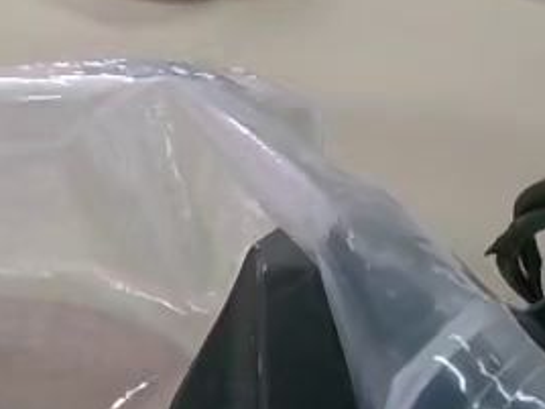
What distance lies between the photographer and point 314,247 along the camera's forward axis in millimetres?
90

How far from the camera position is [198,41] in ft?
1.325

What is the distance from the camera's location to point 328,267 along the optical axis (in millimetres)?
85

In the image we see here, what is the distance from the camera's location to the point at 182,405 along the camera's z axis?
0.074m

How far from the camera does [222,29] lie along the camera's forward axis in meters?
0.416

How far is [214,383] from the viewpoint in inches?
2.81
